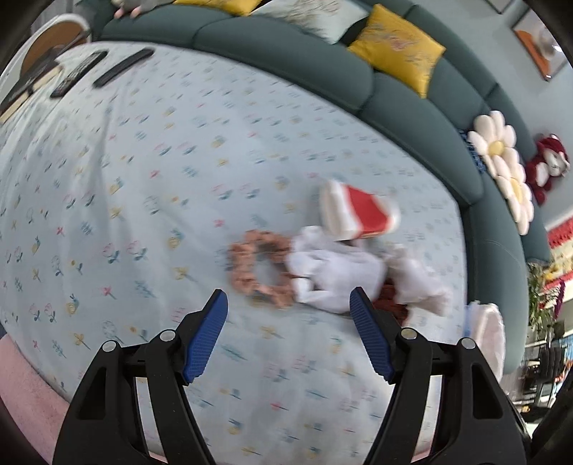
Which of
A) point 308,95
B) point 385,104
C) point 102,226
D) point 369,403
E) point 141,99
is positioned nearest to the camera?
point 102,226

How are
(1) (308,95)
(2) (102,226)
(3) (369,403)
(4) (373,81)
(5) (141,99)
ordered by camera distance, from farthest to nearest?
(4) (373,81), (1) (308,95), (5) (141,99), (3) (369,403), (2) (102,226)

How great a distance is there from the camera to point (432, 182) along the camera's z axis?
1.324 ft

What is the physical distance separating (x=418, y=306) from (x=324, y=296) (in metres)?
0.115

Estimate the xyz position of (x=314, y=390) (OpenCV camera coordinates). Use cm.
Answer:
(2.7, 15.9, 17.9)

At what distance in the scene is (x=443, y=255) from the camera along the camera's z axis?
1.061 feet

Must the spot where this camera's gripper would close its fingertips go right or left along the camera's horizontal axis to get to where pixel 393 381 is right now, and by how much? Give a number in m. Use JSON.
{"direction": "right", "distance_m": 0.037}

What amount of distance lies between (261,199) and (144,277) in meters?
0.148

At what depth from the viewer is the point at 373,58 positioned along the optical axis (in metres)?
0.727

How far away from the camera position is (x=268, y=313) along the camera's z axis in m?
0.196

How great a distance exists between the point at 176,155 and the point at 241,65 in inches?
10.45

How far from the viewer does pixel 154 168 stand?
209 millimetres

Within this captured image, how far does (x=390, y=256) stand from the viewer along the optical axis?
0.234m

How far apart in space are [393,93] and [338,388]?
36.77 inches

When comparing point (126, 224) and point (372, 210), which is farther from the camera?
point (372, 210)

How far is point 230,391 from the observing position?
155 millimetres

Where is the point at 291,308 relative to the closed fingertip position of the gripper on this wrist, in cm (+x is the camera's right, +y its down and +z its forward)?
(0.5, 3.9, 7.4)

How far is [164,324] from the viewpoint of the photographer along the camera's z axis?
160mm

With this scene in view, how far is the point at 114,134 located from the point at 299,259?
0.932 ft

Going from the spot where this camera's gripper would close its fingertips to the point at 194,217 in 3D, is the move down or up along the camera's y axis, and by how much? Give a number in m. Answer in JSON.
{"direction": "up", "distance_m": 0.050}

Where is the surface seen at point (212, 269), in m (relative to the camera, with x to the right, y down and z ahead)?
(-0.069, 0.035, 0.194)

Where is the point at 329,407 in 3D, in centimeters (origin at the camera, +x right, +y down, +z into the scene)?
(4.4, 18.5, 17.4)

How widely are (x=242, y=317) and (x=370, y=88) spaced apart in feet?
2.734

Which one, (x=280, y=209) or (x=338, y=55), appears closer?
(x=280, y=209)

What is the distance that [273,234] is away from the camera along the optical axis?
0.699ft

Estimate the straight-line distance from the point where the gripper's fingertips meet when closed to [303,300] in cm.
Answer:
7.6

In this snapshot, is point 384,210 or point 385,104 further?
point 385,104
